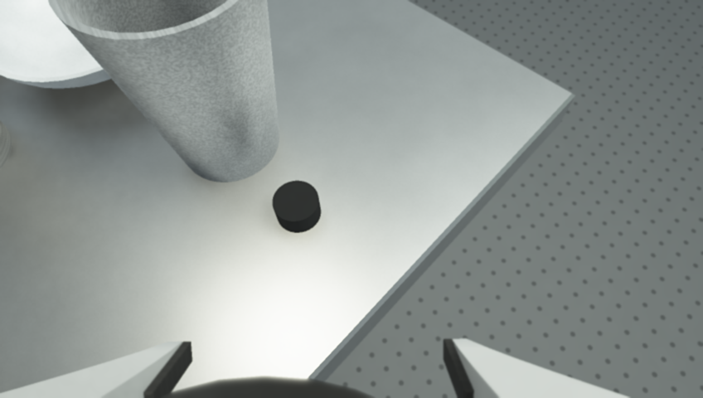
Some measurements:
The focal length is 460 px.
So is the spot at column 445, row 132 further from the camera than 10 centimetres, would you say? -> yes
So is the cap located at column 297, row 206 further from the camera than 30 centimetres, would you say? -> no
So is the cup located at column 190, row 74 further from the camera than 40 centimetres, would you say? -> no
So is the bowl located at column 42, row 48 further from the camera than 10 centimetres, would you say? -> yes
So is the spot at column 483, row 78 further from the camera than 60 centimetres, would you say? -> no
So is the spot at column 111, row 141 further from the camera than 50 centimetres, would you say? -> no
